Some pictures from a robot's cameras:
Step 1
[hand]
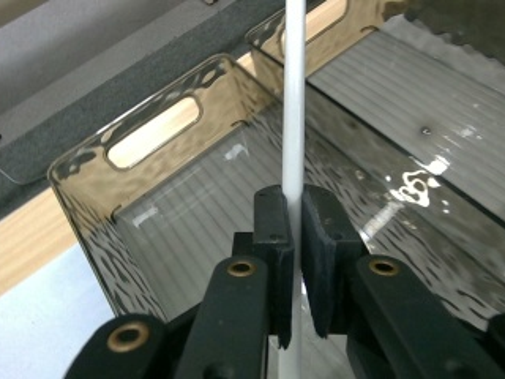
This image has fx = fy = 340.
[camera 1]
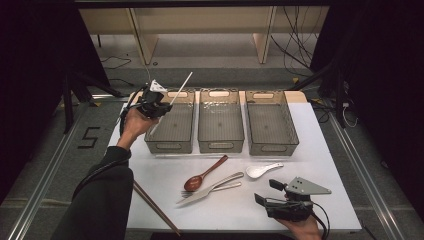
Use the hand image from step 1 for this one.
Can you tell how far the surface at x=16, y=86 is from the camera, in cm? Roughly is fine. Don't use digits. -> one hundred sixty-two centimetres
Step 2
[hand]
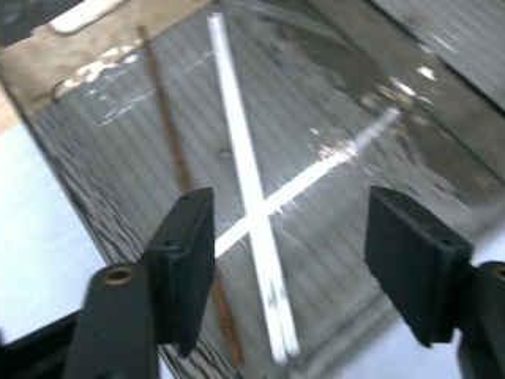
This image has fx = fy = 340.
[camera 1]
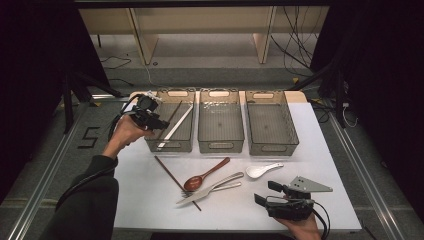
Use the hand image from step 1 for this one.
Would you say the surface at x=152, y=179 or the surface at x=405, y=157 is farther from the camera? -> the surface at x=152, y=179
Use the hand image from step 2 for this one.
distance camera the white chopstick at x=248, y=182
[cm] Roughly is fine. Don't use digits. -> twenty-three centimetres
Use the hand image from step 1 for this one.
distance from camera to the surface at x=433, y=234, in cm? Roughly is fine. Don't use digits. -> seventeen centimetres
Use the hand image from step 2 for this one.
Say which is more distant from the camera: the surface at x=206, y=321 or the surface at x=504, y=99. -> the surface at x=504, y=99
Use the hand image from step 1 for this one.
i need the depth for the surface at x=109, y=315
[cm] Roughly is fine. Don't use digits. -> twenty-six centimetres
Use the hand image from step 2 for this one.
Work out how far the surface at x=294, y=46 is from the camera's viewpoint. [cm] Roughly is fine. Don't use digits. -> twenty-six centimetres
